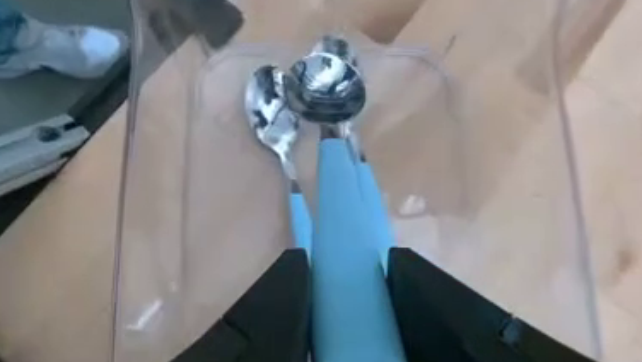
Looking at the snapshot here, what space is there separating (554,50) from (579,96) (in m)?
0.031

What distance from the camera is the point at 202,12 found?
1.015ft

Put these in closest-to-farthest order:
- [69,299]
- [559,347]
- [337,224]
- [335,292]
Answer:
[559,347]
[335,292]
[337,224]
[69,299]

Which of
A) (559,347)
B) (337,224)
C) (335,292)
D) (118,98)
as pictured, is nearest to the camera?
(559,347)

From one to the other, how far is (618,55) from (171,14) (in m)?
0.258

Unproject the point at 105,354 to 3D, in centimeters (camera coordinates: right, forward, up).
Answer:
(-10.4, 26.0, -8.3)

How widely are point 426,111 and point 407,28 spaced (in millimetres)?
53

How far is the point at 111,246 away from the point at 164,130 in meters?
0.067

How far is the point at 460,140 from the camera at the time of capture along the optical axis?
11.92 inches

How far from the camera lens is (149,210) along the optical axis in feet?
0.918

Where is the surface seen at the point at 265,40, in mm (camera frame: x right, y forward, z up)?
(-32, 312, 80)

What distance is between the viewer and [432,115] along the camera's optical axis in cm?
30.6

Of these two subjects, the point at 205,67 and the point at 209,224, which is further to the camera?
the point at 205,67

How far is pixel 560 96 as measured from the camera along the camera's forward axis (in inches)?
12.38

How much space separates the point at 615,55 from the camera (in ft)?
1.063

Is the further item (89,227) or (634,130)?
(634,130)

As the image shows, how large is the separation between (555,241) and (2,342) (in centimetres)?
28.1

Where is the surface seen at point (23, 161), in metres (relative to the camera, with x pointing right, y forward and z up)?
(-0.145, 0.259, 0.010)

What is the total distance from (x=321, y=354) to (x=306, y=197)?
203 millimetres

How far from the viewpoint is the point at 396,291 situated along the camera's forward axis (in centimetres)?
9.3

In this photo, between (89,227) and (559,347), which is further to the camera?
(89,227)

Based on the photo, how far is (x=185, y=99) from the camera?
29.8cm

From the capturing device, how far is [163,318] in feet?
0.872
